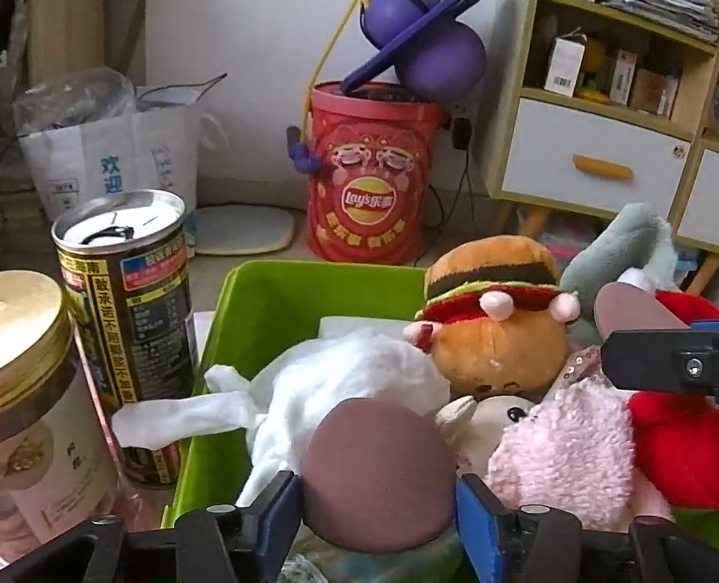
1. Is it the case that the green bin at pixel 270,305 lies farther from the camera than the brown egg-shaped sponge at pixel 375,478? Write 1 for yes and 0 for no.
1
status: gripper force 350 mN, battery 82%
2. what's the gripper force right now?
350 mN
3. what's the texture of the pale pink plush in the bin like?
fluffy and nubbly
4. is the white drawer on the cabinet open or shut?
shut
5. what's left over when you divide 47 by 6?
5
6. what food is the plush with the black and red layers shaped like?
a burger
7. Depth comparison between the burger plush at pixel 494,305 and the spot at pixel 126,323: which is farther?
The burger plush.
